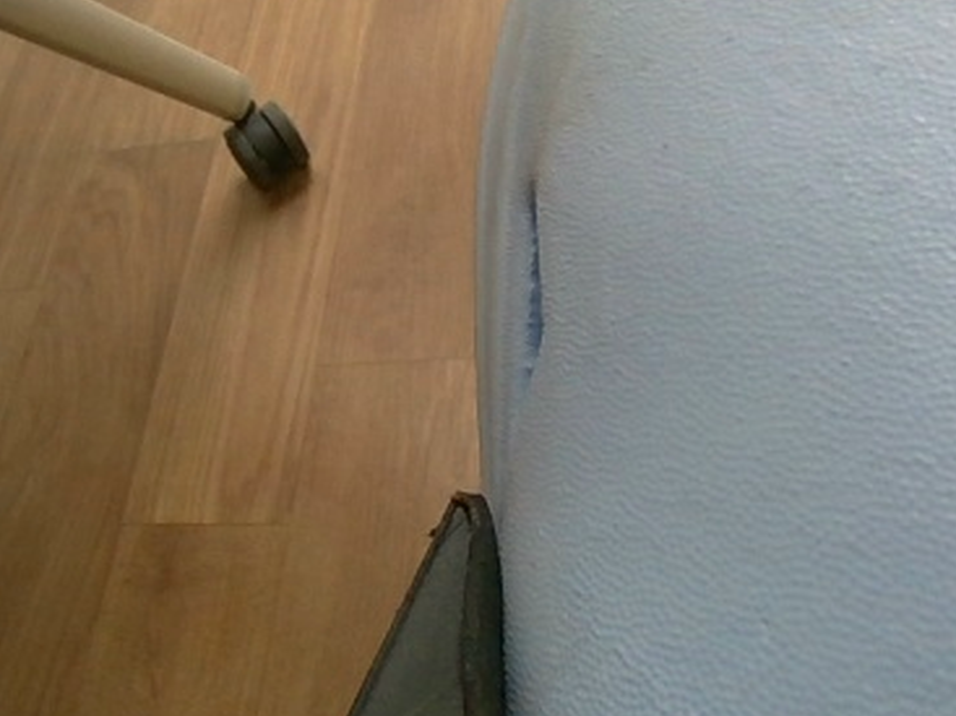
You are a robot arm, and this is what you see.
(1) I'd like to know the width of the castor.
A. 4.5 cm
B. 8.5 cm
Solution: A
